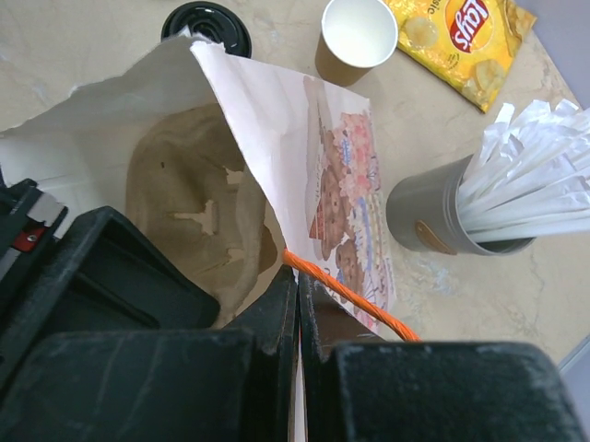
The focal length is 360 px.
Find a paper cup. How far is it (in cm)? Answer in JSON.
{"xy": [359, 28], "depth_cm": 41.5}
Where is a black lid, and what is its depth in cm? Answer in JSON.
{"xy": [207, 18], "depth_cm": 35.4}
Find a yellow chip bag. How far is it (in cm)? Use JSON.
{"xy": [467, 40], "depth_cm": 50.1}
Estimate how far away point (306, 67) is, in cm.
47.7
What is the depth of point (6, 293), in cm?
10.6
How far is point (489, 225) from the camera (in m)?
0.356
